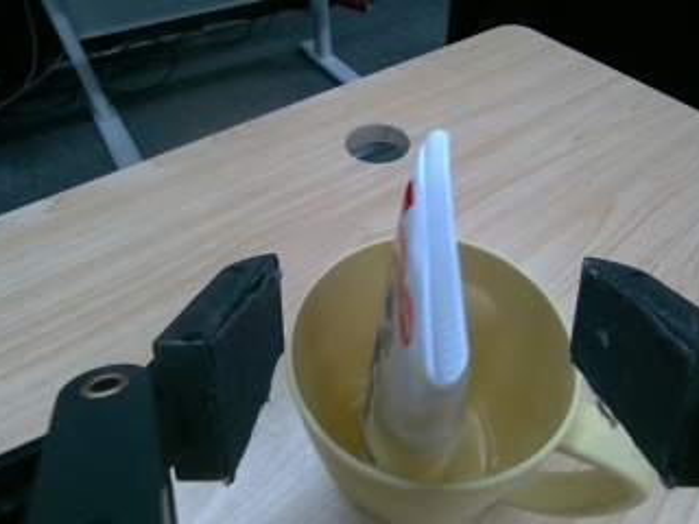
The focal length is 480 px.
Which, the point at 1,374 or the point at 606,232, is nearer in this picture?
the point at 1,374

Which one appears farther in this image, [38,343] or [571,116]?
[571,116]

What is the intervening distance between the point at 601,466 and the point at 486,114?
0.319 metres

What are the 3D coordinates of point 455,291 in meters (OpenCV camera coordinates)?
(0.018, 0.005, 0.080)

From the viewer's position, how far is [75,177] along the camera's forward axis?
135.2 cm

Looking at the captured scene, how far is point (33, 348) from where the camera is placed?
261 mm

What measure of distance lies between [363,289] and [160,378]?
0.110 meters

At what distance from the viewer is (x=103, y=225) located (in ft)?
1.043

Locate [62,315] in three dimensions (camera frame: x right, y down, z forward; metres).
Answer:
(-0.159, 0.030, 0.274)

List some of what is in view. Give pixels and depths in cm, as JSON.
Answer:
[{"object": "white tube", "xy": [427, 295], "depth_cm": 8.1}, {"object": "yellow mug", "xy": [405, 496], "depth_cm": 12.0}]

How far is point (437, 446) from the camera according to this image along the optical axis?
0.113 m

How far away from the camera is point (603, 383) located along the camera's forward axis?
8.6cm

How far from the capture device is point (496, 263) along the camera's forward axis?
161 mm

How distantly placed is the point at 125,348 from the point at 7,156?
148.2 cm

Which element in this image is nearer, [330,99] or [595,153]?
[595,153]

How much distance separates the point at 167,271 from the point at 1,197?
131.1 cm

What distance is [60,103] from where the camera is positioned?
1581 millimetres

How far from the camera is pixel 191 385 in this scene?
0.227 feet
